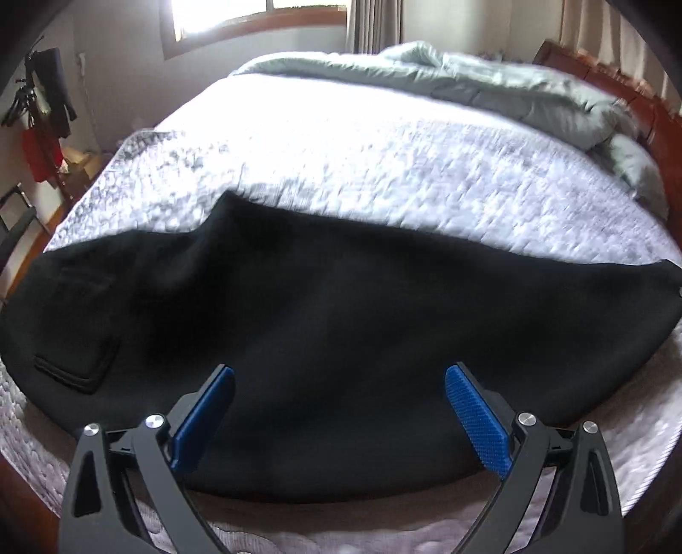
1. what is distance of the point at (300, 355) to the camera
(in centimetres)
Somewhere near 15.5 cm.
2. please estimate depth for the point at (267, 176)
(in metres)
It's about 0.288 m away.
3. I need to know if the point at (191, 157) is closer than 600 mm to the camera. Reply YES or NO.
YES
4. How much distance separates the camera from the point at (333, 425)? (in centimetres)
About 12.9 cm from the camera.
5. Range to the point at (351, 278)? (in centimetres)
About 18.5 cm from the camera.
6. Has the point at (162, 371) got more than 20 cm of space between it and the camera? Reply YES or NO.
NO
